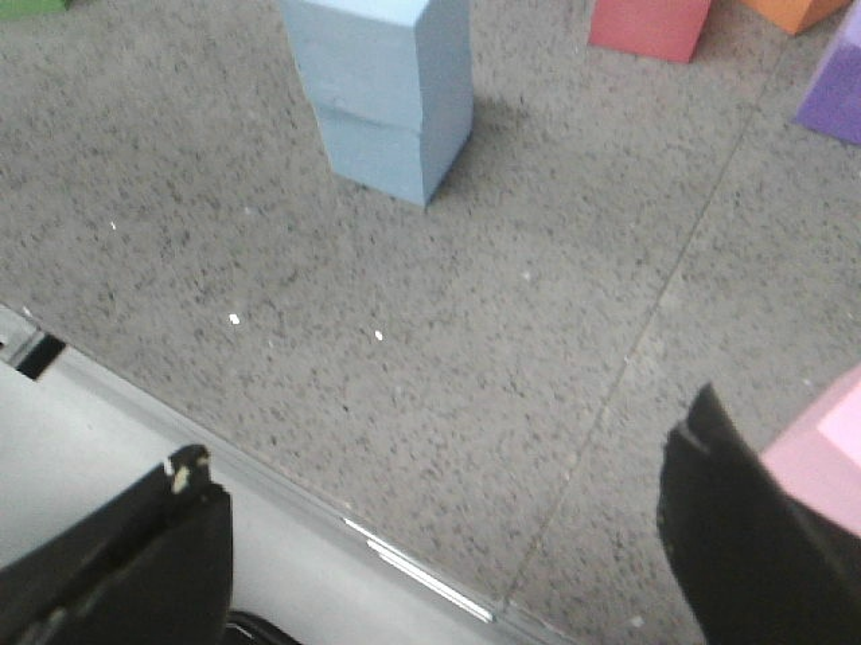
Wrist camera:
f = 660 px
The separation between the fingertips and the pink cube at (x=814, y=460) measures 18.7 cm.
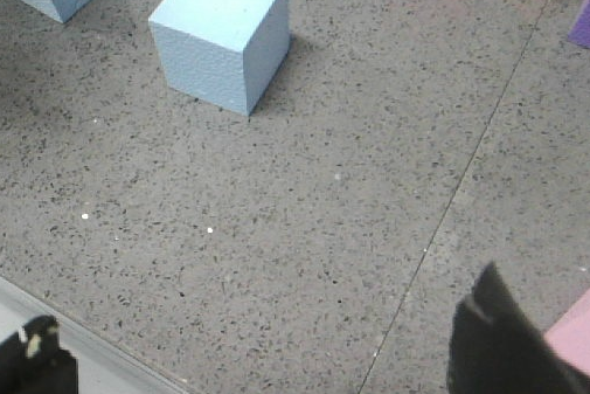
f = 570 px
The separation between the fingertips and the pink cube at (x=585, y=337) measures 18.9 cm.
